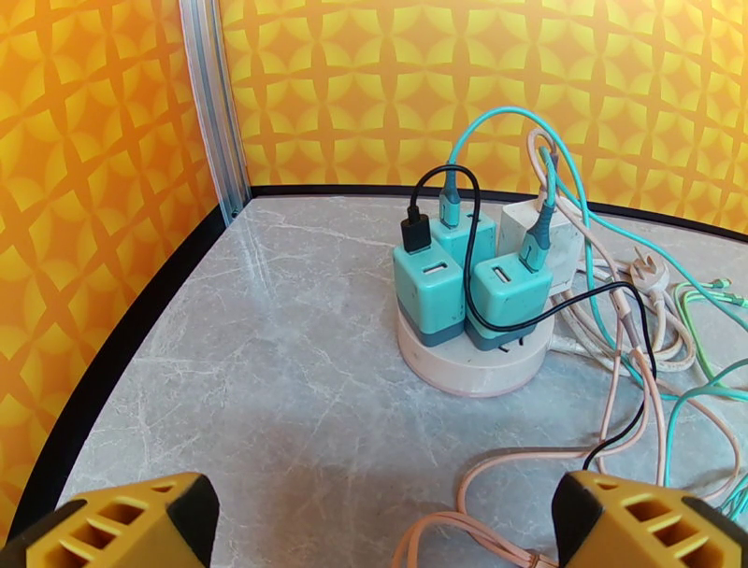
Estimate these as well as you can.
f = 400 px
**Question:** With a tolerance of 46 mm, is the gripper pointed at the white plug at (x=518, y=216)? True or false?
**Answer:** False

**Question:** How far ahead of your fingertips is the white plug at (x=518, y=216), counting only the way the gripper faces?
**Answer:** Roughly 147 mm ahead of the tips.

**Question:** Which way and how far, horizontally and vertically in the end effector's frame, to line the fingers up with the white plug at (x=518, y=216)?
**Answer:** Go 77 mm to the right and 30 mm up.

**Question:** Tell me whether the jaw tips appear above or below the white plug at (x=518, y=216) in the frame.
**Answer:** The jaw tips appear below the white plug at (x=518, y=216) in the frame.

